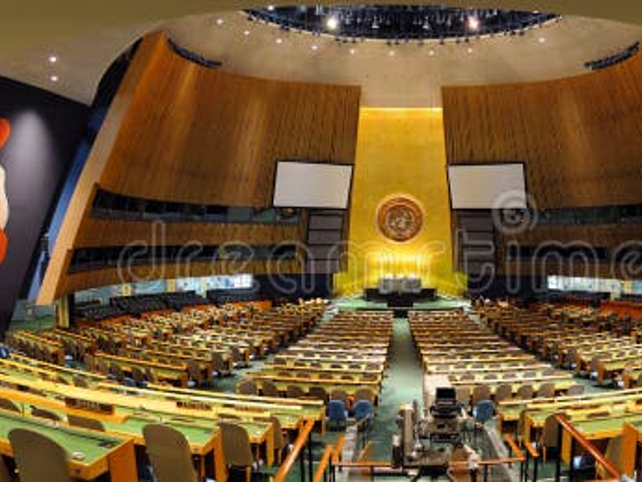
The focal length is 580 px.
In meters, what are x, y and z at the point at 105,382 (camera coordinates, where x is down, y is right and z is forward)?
(2.11, -3.14, 9.17)

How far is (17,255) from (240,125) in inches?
367

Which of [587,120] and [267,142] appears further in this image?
[267,142]

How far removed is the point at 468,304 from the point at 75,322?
678 inches

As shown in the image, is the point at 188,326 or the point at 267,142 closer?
the point at 188,326

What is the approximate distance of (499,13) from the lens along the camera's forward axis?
20.8m

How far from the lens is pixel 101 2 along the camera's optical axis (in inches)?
189

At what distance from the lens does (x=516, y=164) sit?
2368 cm

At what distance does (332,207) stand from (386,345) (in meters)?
12.8

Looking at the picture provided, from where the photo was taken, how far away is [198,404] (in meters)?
7.27

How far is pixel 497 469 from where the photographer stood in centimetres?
572

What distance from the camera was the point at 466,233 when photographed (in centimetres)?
2764

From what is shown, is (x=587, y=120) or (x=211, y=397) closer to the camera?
(x=211, y=397)

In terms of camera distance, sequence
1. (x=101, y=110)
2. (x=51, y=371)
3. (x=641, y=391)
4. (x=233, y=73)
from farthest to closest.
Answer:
(x=233, y=73)
(x=101, y=110)
(x=51, y=371)
(x=641, y=391)

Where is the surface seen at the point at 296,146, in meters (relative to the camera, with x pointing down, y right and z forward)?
(-4.04, -0.87, 24.95)

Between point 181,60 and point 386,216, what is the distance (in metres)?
15.3

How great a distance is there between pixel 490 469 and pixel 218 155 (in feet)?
63.8

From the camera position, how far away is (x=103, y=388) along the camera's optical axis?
8.50 meters

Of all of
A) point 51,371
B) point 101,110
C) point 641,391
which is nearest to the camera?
point 641,391

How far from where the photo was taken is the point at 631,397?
7.28 m

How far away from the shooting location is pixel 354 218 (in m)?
32.1

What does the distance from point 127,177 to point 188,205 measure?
397 cm

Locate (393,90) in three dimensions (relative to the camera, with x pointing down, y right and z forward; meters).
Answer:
(-6.85, 3.42, 26.06)
